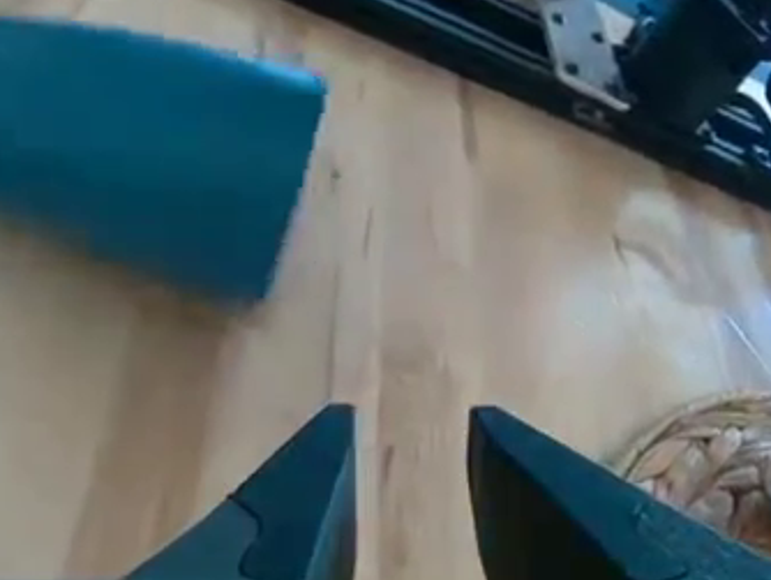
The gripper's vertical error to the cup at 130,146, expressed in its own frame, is 2.9 cm up.
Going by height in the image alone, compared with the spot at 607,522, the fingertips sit higher.
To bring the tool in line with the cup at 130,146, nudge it left.
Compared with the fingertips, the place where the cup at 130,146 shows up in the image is higher.
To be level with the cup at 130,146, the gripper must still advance 11.1 cm.
